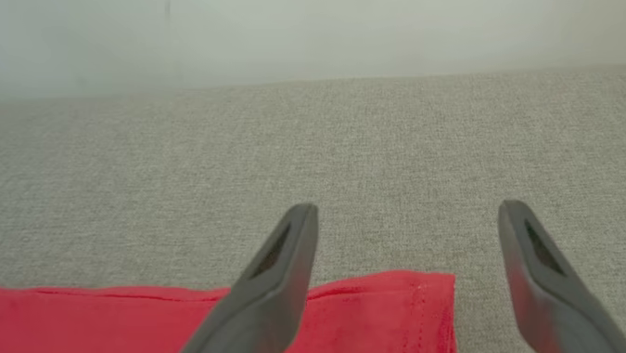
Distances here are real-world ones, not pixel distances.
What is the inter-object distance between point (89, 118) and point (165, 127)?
0.063m

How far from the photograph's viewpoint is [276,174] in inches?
9.50

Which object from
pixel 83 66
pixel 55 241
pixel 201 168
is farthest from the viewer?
pixel 83 66

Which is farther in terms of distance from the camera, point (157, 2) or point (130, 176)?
point (157, 2)

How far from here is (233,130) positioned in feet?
0.915

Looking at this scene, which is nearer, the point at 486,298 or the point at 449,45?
the point at 486,298

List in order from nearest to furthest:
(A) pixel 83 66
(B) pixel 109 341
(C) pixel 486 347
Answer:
1. (C) pixel 486 347
2. (B) pixel 109 341
3. (A) pixel 83 66

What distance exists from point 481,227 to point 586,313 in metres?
0.125

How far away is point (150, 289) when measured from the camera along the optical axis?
0.195 meters

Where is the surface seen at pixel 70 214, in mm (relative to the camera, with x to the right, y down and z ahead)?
(-112, 18, 244)

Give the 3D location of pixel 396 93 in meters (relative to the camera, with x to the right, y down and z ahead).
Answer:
(0.052, -0.053, 0.286)

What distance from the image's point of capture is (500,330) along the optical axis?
152 millimetres

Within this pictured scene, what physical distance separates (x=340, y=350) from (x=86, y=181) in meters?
0.173

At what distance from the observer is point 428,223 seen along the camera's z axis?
19.6 cm

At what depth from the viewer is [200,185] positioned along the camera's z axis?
0.800 feet

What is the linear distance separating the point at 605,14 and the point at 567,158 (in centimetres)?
26.7

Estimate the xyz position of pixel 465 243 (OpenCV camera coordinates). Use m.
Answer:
(0.063, 0.028, 0.184)

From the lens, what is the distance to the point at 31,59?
0.518 meters

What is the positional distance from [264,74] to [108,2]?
0.145m

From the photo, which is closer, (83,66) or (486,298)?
(486,298)

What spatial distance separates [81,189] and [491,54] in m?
0.360

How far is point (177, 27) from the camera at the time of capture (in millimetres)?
471

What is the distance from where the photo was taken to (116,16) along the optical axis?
1.557 ft
